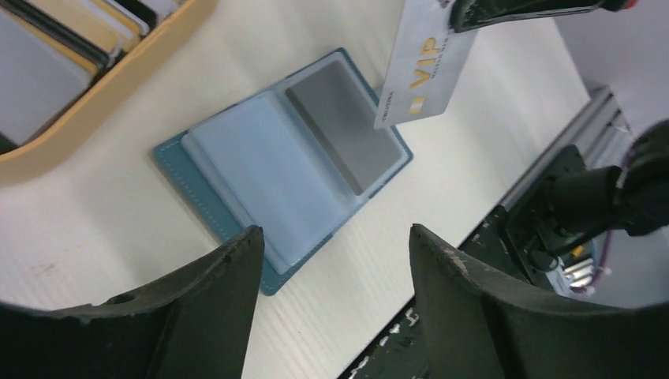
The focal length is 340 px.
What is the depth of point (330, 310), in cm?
21.9
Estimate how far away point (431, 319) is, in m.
0.11
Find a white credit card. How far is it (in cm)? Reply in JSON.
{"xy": [431, 49], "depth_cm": 16.8}
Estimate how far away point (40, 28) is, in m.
0.14
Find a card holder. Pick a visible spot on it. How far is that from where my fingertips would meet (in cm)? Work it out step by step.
Where the fingertips would meet: at (335, 233), depth ≈ 14.9 cm
Card holder: at (284, 162), depth ≈ 21.0 cm
Ahead = object depth - fingertip depth = 21.0 - 14.9 = 6.1 cm
Right of the fingertips ≈ -3.2 cm
Down from the fingertips ≈ -3.6 cm
Distance = sqrt(ahead^2 + right^2 + down^2) = sqrt(6.1^2 + (-3.2)^2 + (-3.6)^2) = 7.8 cm
